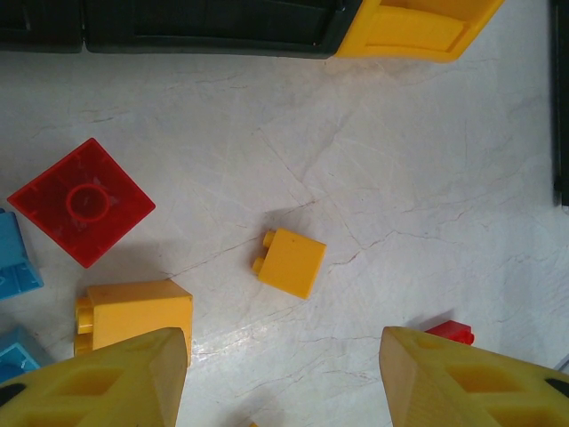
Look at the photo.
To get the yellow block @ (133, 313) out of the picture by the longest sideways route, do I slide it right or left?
right
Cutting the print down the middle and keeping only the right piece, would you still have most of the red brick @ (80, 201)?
no
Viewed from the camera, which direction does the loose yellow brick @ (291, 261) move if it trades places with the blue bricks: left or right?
left
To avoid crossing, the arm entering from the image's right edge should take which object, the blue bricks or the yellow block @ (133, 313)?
the yellow block
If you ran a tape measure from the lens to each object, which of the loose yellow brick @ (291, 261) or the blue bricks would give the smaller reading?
the blue bricks
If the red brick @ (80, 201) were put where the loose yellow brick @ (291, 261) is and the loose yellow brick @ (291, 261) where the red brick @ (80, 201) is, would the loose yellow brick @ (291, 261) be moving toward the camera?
yes
